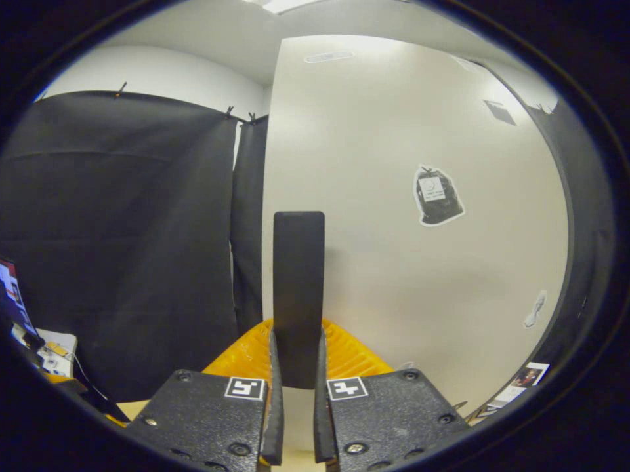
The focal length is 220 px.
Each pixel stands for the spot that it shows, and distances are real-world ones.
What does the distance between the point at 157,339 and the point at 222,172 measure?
52.9cm

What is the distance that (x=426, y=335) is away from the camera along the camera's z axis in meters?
0.13

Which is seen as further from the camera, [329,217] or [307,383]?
[329,217]

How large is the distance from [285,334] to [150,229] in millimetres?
442

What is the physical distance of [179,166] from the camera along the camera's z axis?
0.41m

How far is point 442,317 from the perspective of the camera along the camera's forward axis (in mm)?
125

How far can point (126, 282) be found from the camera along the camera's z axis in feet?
1.03

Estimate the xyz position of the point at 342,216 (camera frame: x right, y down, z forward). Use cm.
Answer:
(2.1, -1.7, 15.9)

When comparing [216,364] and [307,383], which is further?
[307,383]

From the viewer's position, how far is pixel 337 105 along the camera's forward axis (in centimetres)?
16.5

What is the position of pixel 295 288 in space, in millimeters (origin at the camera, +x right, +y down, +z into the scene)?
(-11, 33, 115)

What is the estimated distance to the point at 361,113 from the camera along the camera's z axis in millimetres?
155

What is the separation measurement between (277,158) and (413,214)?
13.3 centimetres

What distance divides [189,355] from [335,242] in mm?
555

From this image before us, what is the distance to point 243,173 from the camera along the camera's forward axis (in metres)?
0.52

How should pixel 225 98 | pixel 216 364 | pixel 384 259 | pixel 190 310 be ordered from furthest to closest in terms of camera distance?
1. pixel 225 98
2. pixel 190 310
3. pixel 384 259
4. pixel 216 364

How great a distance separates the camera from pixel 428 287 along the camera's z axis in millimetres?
132
